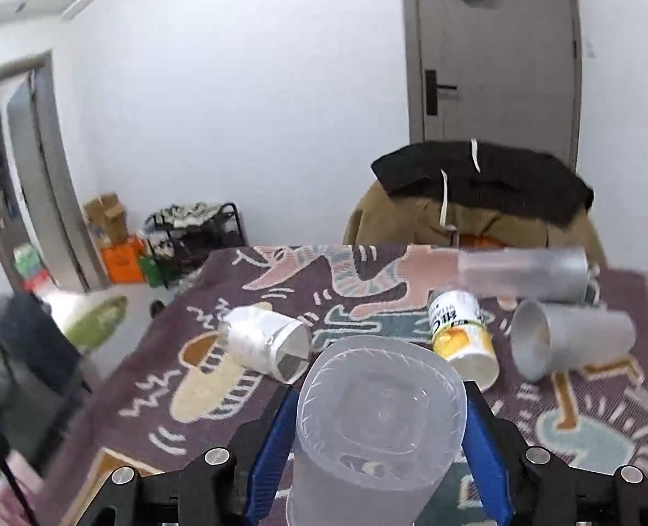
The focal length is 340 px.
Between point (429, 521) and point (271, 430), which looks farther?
point (429, 521)

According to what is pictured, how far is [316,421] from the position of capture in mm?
95

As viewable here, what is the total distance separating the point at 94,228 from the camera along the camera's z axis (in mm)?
2218

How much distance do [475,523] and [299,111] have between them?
180.4cm

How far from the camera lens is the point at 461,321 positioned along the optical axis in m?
0.317

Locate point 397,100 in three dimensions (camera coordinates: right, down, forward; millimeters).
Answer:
(332, -815, 1517)

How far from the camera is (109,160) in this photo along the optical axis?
2.082 m

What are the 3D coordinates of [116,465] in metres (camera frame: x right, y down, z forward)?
(-0.242, 0.209, 0.273)

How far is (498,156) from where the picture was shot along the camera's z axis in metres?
0.642

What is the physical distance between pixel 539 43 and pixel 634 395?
5.510 ft

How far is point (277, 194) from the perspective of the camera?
1.932m

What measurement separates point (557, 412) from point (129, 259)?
8.769 ft

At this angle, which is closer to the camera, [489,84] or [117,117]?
[489,84]

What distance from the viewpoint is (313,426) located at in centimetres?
9.4

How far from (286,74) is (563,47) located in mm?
1412

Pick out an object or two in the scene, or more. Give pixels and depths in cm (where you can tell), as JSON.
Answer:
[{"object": "patterned blanket", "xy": [615, 420], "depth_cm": 22.0}, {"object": "frosted clear plastic cup", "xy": [369, 447]}, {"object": "grey cup", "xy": [572, 338], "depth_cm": 26.5}, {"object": "long clear tube", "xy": [523, 267]}, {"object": "yellow-labelled cup", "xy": [459, 338], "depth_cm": 29.8}]

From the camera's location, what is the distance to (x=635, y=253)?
85.4 centimetres

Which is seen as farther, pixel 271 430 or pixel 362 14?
pixel 362 14
